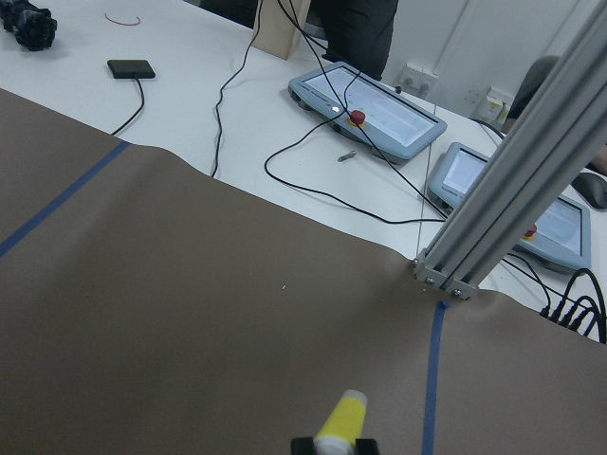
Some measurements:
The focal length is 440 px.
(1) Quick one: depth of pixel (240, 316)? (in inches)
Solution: 15.8 inches.
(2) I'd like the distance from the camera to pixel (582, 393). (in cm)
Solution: 45.2 centimeters.
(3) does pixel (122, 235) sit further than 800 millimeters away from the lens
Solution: No.
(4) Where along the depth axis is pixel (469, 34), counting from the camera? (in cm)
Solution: 210.3 centimeters.
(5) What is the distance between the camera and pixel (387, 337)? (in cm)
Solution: 43.2 centimeters.
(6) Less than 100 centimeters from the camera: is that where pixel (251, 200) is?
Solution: Yes.
